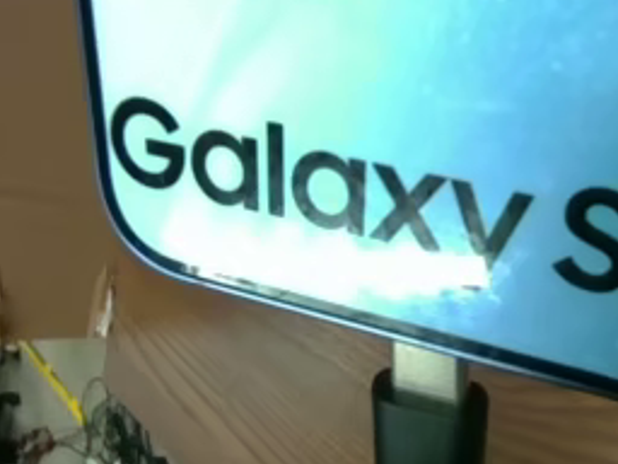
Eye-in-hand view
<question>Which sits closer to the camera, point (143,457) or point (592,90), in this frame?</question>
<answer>Point (592,90) is the nearer one.</answer>
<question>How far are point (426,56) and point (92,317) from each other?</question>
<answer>Just about 83.6 cm.</answer>
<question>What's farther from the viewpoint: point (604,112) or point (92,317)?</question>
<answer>point (92,317)</answer>
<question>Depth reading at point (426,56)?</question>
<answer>It's about 6.4 cm away.</answer>
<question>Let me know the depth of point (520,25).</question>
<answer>Looks like 6.0 cm.</answer>
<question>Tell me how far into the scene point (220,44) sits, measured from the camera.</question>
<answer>The depth is 7.2 cm.</answer>
